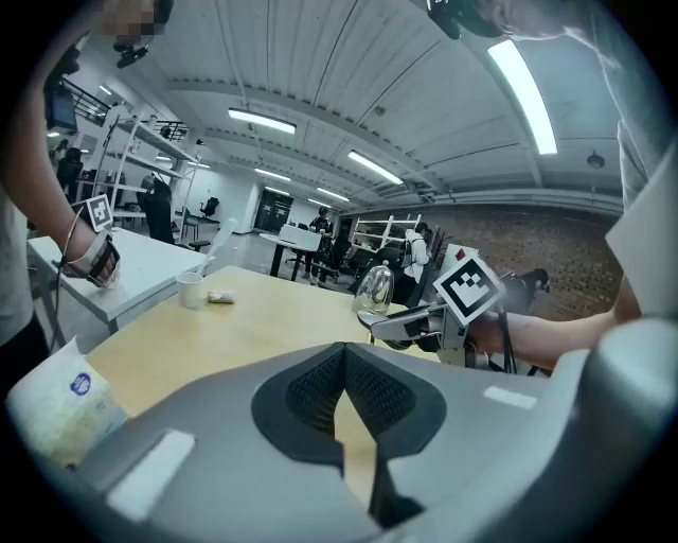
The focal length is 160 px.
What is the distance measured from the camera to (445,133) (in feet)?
5.142

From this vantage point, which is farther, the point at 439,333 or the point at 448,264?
the point at 448,264

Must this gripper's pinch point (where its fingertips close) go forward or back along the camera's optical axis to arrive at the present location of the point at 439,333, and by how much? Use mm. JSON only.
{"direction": "forward", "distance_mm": 70}

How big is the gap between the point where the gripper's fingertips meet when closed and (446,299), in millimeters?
134

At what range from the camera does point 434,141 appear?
5.990 ft

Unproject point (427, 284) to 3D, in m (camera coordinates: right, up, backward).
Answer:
(1.791, -0.377, -3.071)

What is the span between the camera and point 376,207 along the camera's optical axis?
5034 millimetres

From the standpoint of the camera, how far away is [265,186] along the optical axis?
4737 mm

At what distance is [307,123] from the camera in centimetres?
224.4

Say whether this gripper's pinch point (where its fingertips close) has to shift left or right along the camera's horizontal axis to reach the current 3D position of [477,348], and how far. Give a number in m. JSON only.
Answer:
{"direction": "right", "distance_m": 0.176}

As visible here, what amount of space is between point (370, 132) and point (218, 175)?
17.400ft

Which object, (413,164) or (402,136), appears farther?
(413,164)

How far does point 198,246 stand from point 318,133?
2829 mm

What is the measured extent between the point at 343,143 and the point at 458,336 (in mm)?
3565

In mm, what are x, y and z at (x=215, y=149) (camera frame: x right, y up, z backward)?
(-3540, 3322, -3188)

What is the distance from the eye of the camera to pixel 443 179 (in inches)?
106.43

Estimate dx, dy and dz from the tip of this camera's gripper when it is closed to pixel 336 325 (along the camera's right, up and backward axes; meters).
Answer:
(-0.023, -0.136, -0.389)

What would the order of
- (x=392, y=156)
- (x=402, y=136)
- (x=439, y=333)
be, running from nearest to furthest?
1. (x=439, y=333)
2. (x=402, y=136)
3. (x=392, y=156)

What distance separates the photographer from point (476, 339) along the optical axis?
0.534ft

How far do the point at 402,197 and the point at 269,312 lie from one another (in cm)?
439.5

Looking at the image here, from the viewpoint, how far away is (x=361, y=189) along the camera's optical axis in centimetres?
463.8

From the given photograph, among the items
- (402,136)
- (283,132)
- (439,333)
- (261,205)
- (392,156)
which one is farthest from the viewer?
(261,205)

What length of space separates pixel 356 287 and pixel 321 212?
7.297 feet

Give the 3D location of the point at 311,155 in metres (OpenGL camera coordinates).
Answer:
(-0.728, 2.782, -3.491)

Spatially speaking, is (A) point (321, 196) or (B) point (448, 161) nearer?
(B) point (448, 161)

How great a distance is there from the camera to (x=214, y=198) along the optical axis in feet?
14.655

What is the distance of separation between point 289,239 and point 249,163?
13.079ft
